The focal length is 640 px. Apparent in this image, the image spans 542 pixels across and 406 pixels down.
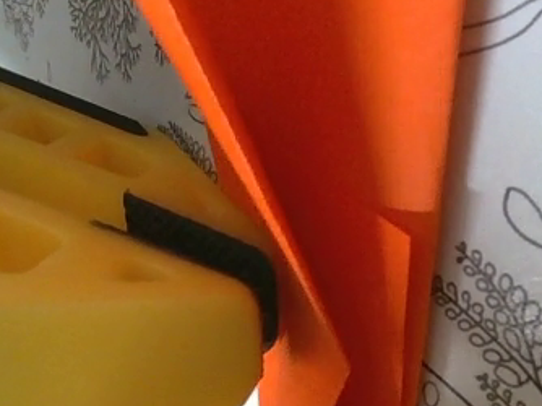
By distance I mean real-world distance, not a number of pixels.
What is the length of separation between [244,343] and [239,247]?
14 mm

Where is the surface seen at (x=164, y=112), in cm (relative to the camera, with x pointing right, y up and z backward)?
(-1.8, 1.5, -11.0)

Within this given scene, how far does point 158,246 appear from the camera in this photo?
2.94 inches

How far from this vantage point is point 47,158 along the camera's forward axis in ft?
0.284

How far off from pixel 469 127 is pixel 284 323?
3.5 cm

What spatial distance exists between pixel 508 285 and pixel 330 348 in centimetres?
2.2

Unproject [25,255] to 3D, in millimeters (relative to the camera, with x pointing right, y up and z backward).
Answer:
(-27, -6, -70)

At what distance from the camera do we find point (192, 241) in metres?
0.080

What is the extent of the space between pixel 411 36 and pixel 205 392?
4.3cm

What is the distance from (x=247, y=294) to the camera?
70 millimetres

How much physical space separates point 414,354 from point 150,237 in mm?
36

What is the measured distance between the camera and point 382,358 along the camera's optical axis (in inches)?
2.88

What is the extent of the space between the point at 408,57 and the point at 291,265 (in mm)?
27

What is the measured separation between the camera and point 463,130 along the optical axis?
6.3 centimetres

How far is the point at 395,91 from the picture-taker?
65mm

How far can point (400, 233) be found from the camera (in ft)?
0.224

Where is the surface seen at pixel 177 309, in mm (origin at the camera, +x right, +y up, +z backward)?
(-10, -11, -64)

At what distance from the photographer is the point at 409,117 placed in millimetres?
65
